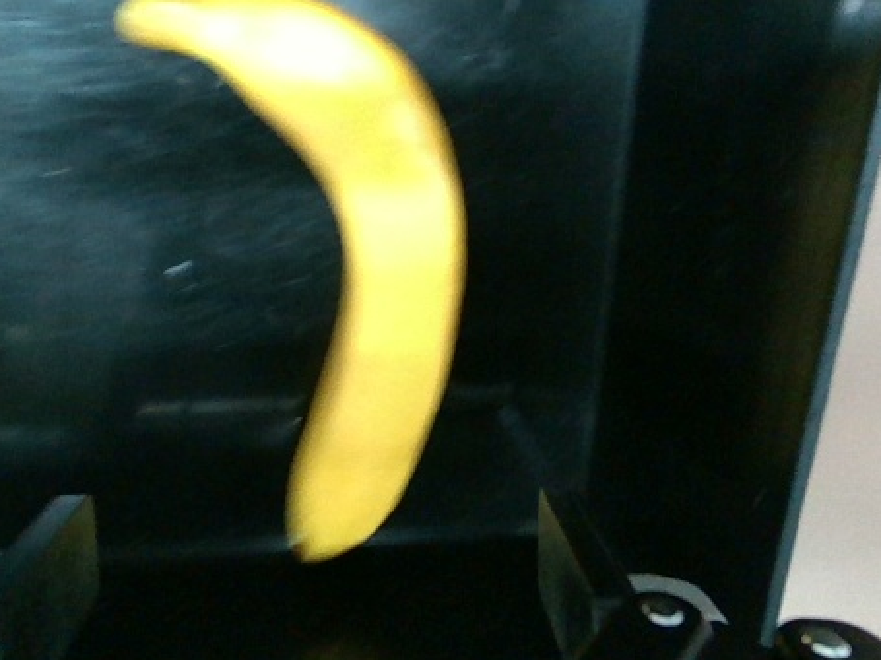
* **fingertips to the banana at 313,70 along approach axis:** 4.8cm
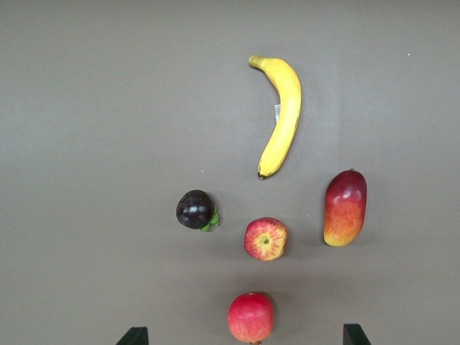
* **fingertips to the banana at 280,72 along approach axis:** 34.3cm
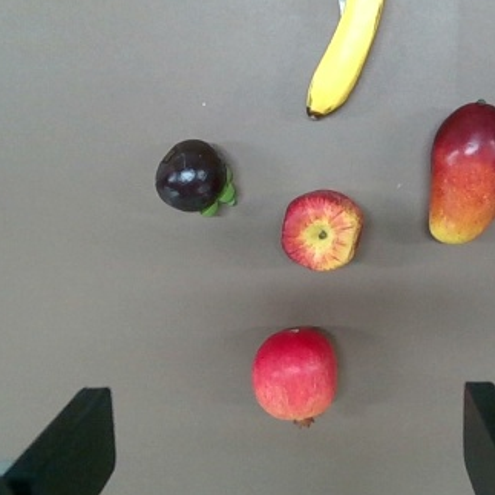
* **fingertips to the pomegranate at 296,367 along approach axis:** 32.6cm
